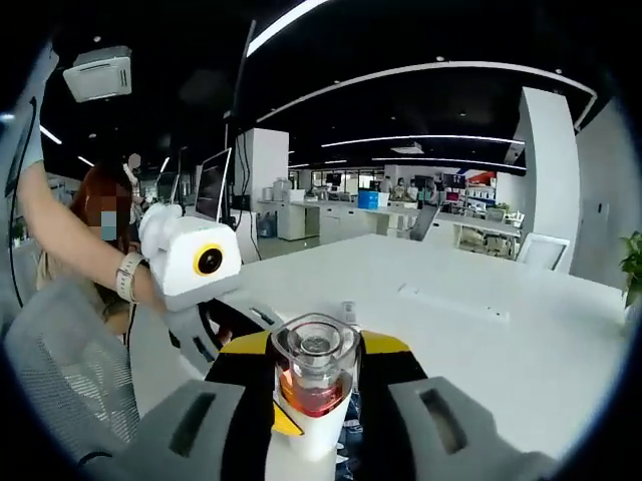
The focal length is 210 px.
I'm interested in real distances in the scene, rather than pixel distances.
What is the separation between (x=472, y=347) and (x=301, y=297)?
1.234ft

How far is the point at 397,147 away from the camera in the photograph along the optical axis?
4799 millimetres

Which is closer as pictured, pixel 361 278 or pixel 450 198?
pixel 361 278

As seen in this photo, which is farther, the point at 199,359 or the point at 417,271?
the point at 417,271

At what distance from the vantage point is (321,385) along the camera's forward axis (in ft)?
0.27

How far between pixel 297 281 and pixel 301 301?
11.1 cm

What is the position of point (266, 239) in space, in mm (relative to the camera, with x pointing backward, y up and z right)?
(-3973, 8, -985)

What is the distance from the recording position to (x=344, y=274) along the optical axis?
610mm

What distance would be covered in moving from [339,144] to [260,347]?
217.76 inches

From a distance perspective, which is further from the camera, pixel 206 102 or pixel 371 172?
pixel 371 172

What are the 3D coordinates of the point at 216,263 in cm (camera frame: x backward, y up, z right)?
(-14.5, -1.7, -7.6)

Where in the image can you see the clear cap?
(314, 351)

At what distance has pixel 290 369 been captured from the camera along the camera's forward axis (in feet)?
0.28

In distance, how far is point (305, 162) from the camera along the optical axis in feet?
17.30

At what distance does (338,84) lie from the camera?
248.2cm

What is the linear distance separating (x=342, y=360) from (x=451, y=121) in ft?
14.48

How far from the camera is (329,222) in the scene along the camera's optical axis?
3174mm

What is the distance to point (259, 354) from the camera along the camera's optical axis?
8.0 cm
